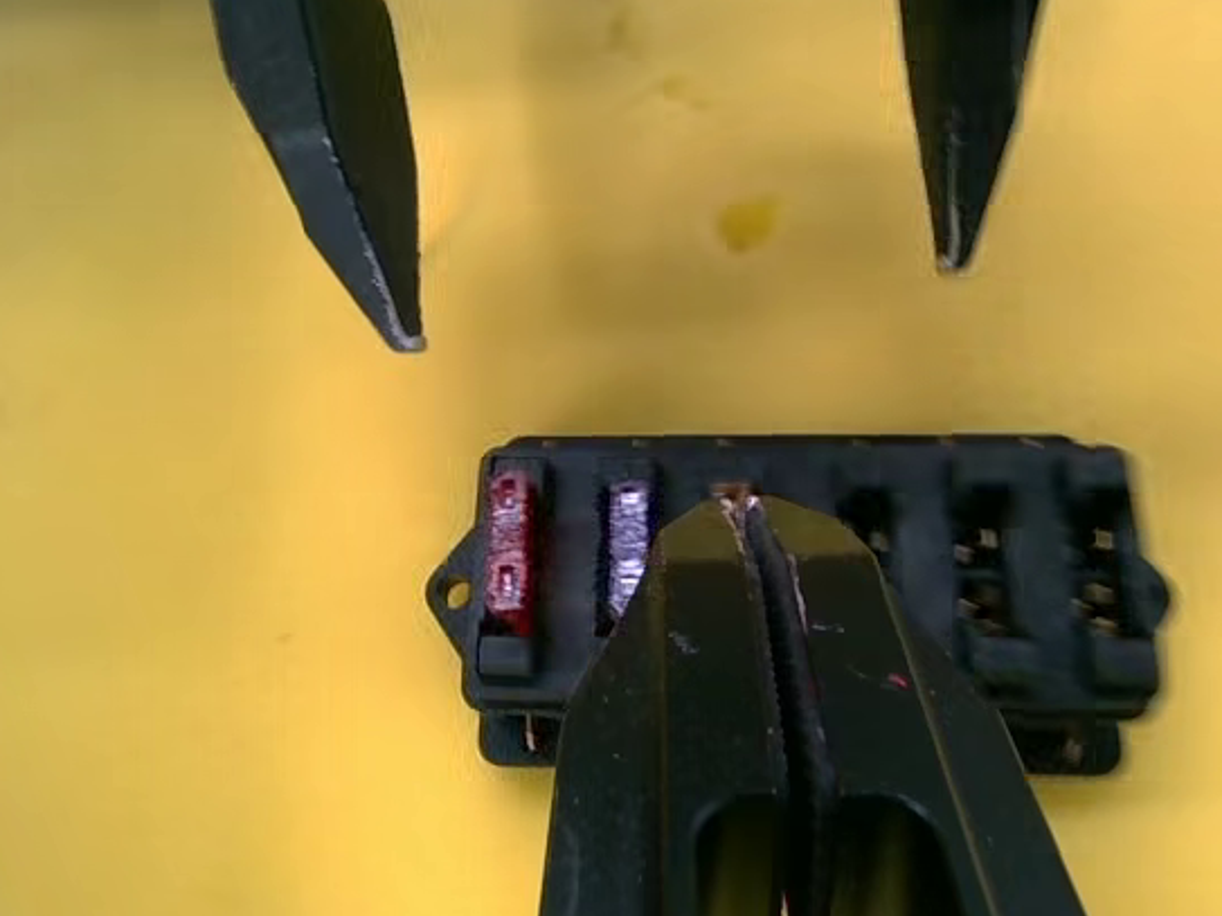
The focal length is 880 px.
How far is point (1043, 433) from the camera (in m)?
0.141
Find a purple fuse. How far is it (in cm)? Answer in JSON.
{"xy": [631, 496], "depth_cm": 11.9}
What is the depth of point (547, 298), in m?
0.156
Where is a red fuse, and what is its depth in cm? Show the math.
Location: (511, 491)
Opposite edges: (510, 471), (510, 631)
Apparent size = 631 − 471 = 160 px
Physical size ≈ 2.1 cm
Depth = focal length × physical size ÷ apparent size = 880 × 2.1 ÷ 160 = 11.6 cm
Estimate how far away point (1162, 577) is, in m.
0.126
